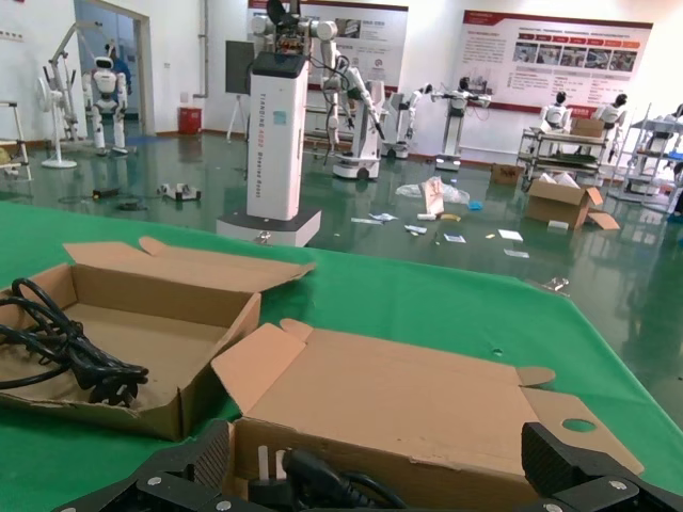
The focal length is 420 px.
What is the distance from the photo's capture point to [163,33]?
604.9 cm

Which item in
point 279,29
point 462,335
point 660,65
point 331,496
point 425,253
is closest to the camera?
point 331,496

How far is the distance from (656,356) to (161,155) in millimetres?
5949

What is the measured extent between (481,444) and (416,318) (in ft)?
0.90

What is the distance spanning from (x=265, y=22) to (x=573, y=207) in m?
3.63

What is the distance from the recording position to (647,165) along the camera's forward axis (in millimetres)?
5550

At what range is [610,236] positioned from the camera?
14.074 ft

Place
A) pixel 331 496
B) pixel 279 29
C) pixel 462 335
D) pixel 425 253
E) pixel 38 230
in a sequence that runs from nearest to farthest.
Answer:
pixel 331 496 → pixel 462 335 → pixel 38 230 → pixel 279 29 → pixel 425 253

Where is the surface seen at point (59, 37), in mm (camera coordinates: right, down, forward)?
(-3300, -2561, 4793)

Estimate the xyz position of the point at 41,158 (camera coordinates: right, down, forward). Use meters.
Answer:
(-3.546, -1.174, 4.841)

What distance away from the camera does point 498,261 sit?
3.22 metres

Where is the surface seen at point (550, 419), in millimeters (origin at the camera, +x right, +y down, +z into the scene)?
(181, 142, 364)

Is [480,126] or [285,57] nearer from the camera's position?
[285,57]

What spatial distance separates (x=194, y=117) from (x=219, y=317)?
277.48 inches

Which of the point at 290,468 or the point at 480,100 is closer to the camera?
the point at 290,468

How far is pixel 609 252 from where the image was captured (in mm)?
3756

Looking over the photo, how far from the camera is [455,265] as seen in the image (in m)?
3.05

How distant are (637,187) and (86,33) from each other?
296.22 inches

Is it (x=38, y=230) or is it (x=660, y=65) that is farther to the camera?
(x=660, y=65)

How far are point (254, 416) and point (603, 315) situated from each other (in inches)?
108.13

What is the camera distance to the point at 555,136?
5.49 metres

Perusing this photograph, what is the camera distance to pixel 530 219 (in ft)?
15.06

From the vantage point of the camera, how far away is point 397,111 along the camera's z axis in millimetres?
6679
